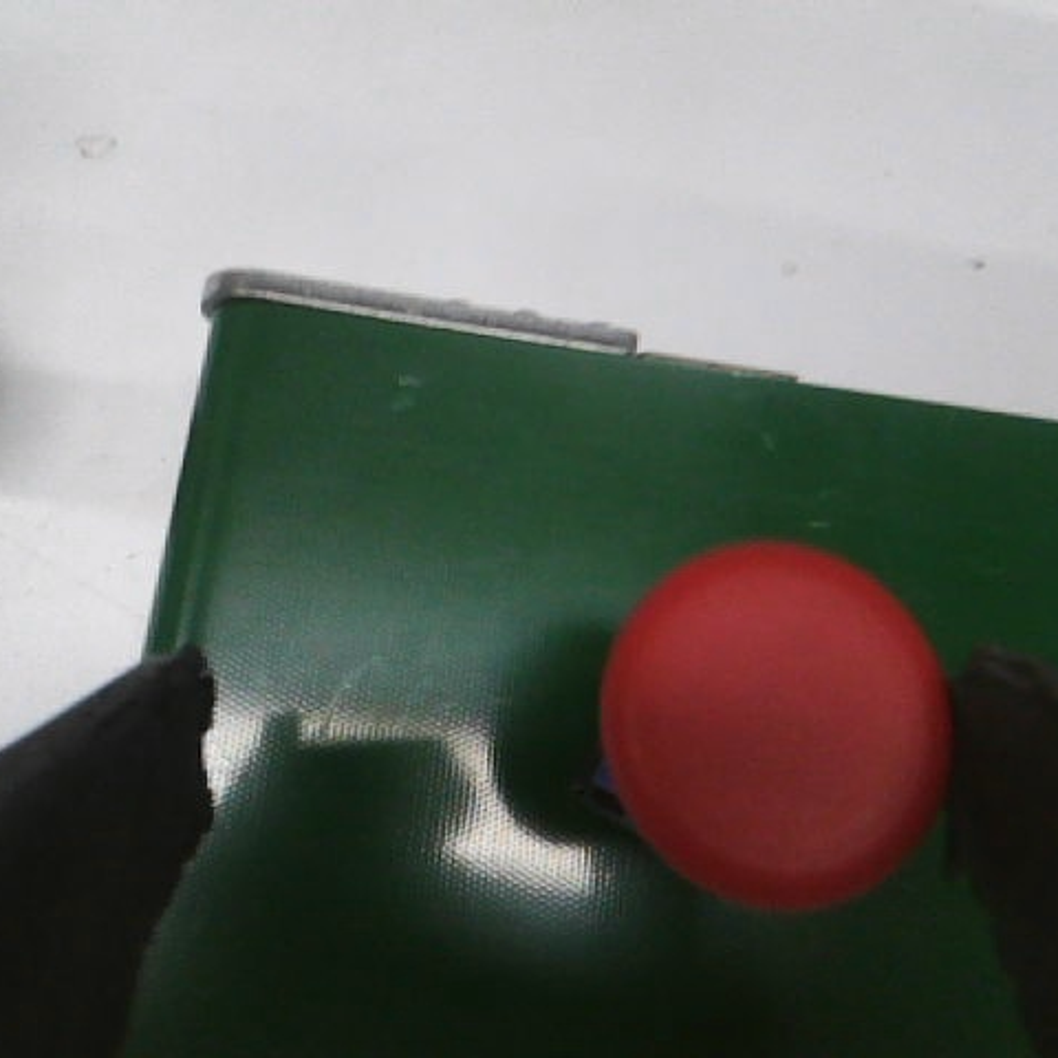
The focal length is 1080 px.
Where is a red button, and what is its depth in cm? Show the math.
Location: (776, 721)
Endpoints: (775, 543), (775, 907)
Apparent size = 907 - 543 = 364 px
Actual size ≈ 3.8 cm
Distance from the camera = focal length * actual size / apparent size = 1080 * 3.8 / 364 = 11.3 cm
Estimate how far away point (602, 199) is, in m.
0.293
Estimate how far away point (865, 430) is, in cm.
21.1
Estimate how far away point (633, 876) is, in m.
0.185
